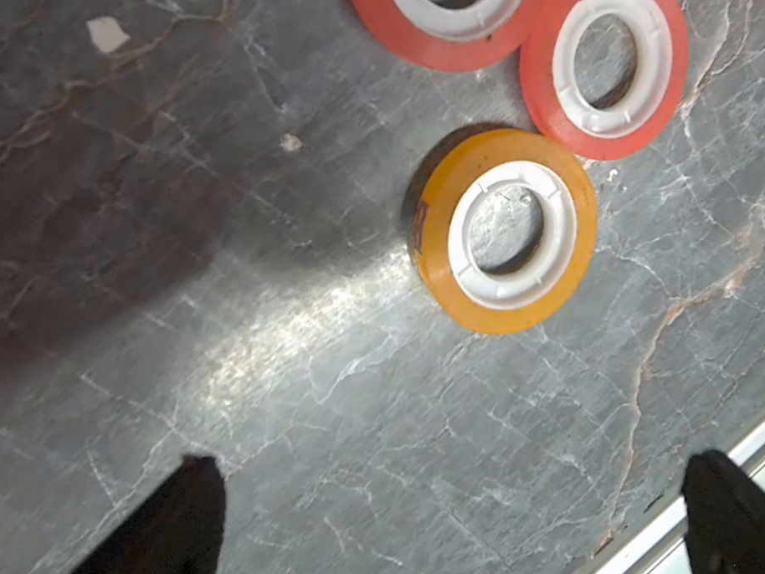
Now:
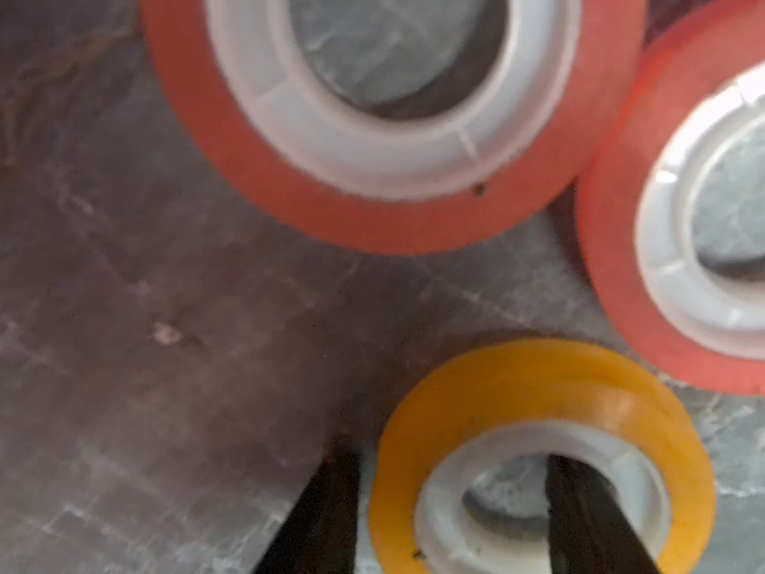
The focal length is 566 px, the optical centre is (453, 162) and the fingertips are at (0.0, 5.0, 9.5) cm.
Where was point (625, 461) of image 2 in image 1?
[557, 195]
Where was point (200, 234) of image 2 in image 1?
[327, 73]
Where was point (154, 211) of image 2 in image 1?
[303, 56]
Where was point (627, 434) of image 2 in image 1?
[559, 173]
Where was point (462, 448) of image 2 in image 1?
[478, 181]
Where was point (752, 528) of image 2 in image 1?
[604, 275]
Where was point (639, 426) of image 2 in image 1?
[564, 168]
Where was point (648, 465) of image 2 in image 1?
[568, 198]
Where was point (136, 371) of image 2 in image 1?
[265, 172]
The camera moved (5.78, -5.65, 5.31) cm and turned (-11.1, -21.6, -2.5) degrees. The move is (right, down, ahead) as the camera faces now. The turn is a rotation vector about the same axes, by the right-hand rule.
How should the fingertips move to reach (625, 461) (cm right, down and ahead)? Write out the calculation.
Match in image 1: (557, 195)
Lens distortion: small
Corrected for the turn = (557, 195) rotated by (11.1, 21.6, 2.5) degrees = (810, 90)
Shift in y = 90 - 461 = -371 px
Pixels from centre = 90 - 162 = -72 px
Depth = (focal length * move down - pixels from centre * move ahead) / shift = (566 * (-5.65) - (-72) * 5.31) / (-371) = (-3197.9 - (-382.32)) / (-371) = -2815.58 / (-371) = 7.6 cm
Right of the camera: about 2.3 cm
Down from the camera: about 3.8 cm
From the fingertips = (right, down, depth) - fingertips = (2.3, 3.8, 7.6) - (0.0, 5.0, 9.5) = (2.3, -1.2, -1.9) cm
Between the fingers? no
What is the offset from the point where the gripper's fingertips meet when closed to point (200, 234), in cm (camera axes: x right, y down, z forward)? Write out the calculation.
Match in image 1: (327, 73)
Lens distortion: small
Corrected for the turn = (327, 73) rotated by (11.1, 21.6, 2.5) degrees = (550, -45)
Shift in x = 550 - 200 = 350 px
Pixels from centre = 550 - 453 = 97 px
Depth = (focal length * move right - pixels from centre * move ahead) / shift = (566 * 5.78 - 97 * 5.31) / 350 = (3271.48 - 515.07) / 350 = 2756.41 / 350 = 7.9 cm
Right of the camera = (x - centre x) * depth / focal length = (200 - 453) * 7.9 / 566 = -3.5 cm
Down from the camera = (y - centre y) * depth / focal length = (234 - 162) * 7.9 / 566 = 1.0 cm
From the fingertips = (right, down, depth) - fingertips = (-3.5, 1.0, 7.9) - (0.0, 5.0, 9.5) = (-3.5, -4.0, -1.6) cm
Between the fingers? no
